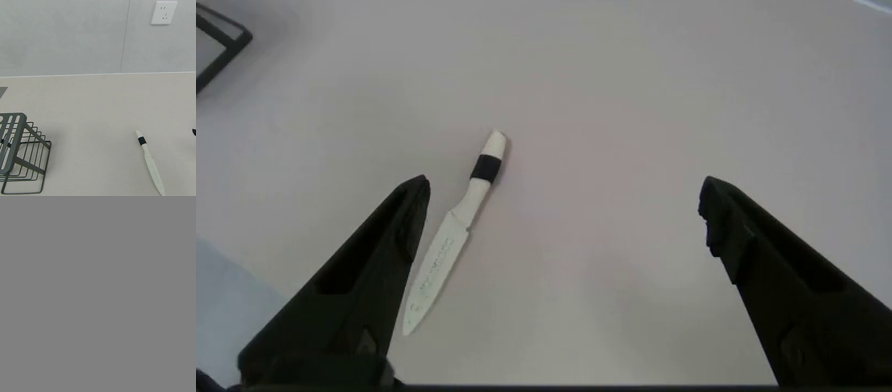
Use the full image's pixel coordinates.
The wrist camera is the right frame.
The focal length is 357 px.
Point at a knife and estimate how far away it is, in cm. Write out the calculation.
Pixel: (455, 231)
Edge pixels: (403, 328), (505, 136)
Apparent size = √((505 − 403)² + (328 − 136)²) = 217 px
Real size ≈ 19.4 cm
Depth = focal length × real size / apparent size = 357 × 19.4 / 217 = 31.9 cm
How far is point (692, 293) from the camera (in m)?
0.307
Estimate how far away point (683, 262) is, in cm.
31.5
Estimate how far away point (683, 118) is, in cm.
35.7
